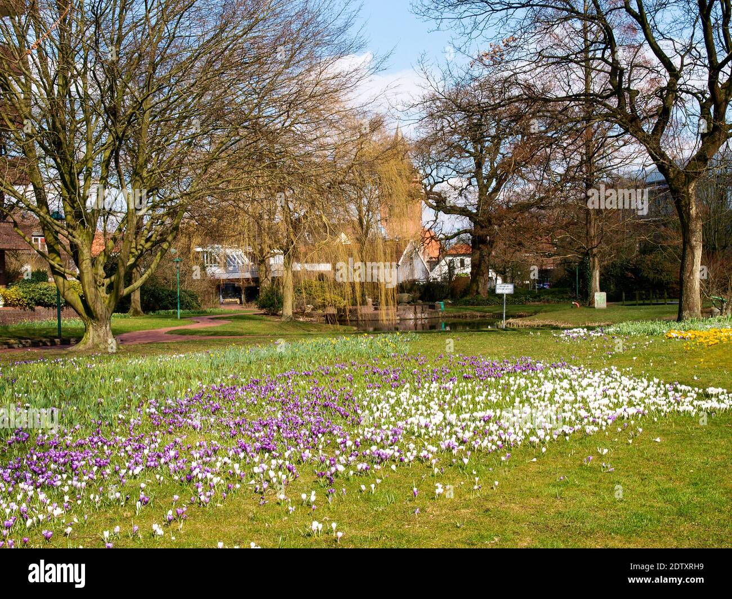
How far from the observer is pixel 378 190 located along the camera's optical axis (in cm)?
2873

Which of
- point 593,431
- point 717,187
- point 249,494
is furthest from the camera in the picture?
point 717,187

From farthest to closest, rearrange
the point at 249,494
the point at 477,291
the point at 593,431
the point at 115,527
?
the point at 477,291 → the point at 593,431 → the point at 249,494 → the point at 115,527

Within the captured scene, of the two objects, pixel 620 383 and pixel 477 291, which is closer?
pixel 620 383

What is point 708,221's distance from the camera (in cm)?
3422

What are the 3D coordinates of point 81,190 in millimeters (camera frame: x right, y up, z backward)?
(-7163, 2754, -16016)

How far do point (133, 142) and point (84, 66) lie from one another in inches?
125

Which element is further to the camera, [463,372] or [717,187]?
[717,187]

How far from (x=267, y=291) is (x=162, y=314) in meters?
6.21

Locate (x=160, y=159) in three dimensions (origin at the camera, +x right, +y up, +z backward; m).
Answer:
(-5.54, 3.78, -17.11)

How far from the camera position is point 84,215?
14.5m

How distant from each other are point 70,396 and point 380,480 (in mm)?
5006

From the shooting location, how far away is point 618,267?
44.5 metres

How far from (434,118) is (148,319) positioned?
20476 millimetres

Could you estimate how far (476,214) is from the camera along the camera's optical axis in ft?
134

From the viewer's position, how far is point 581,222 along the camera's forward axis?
37656mm

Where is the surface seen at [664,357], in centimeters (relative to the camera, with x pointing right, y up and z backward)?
(531, -104, -1129)

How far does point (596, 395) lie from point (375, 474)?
12.7 ft

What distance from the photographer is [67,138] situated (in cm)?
1442

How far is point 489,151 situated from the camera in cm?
1823

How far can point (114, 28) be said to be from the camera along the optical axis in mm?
14219

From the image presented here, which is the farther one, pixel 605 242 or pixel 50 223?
pixel 605 242

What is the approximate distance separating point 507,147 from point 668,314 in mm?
10572
